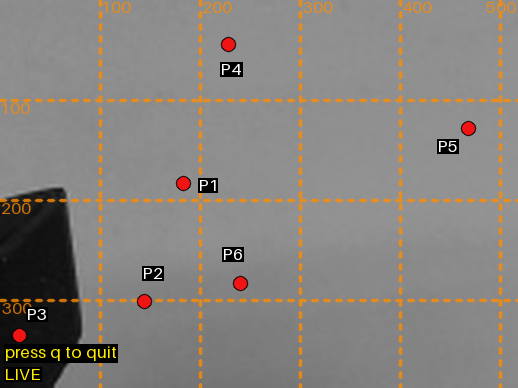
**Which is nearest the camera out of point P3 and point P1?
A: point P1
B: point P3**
B: point P3

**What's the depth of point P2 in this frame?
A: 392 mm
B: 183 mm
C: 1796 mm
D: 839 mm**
B: 183 mm

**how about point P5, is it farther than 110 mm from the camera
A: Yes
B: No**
A: Yes

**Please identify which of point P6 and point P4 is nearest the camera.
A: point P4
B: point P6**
B: point P6

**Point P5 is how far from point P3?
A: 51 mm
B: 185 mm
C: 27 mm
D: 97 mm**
B: 185 mm

